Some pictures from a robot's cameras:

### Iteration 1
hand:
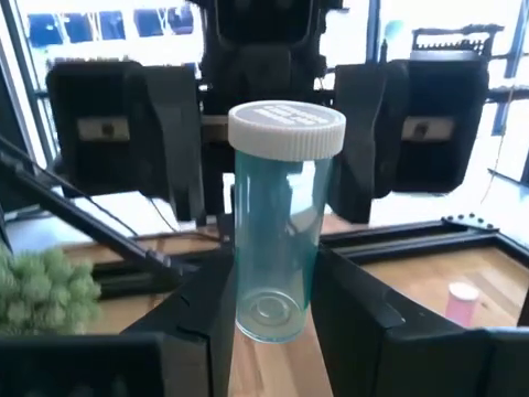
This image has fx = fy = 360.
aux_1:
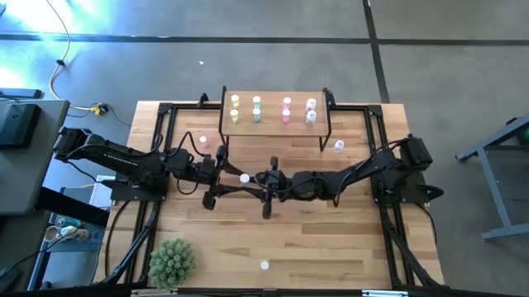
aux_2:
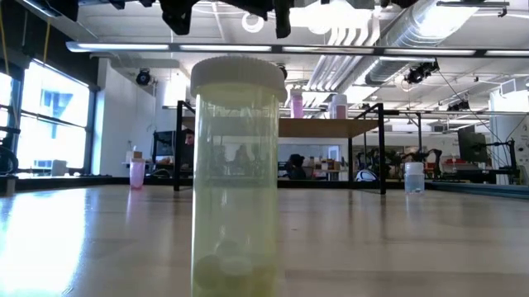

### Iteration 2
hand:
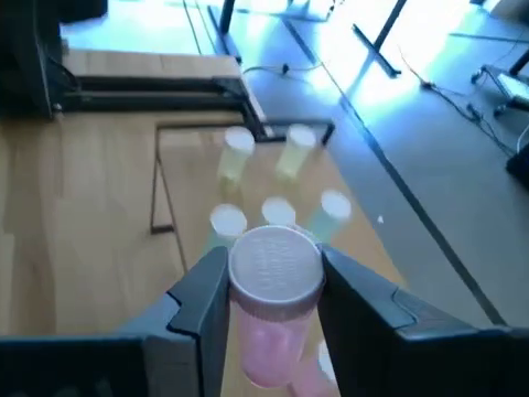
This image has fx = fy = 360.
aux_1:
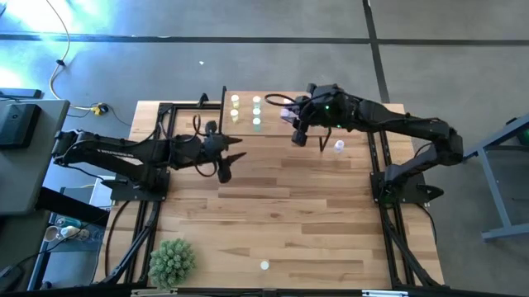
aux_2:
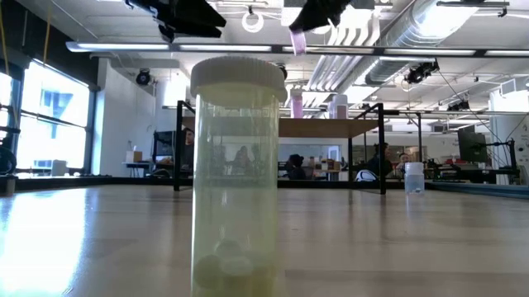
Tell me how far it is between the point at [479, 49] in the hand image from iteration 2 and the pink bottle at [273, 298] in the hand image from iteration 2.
Roughly 4419 millimeters.
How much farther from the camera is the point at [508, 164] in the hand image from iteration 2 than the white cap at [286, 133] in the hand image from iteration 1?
2361 millimeters.
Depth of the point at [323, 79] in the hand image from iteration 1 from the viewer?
Roughly 167 millimeters.
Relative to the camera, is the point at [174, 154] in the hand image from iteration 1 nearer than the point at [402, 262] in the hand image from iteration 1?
Yep.
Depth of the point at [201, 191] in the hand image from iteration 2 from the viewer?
Roughly 339 millimeters.
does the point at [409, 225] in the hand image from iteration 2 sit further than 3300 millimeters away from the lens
Nope.
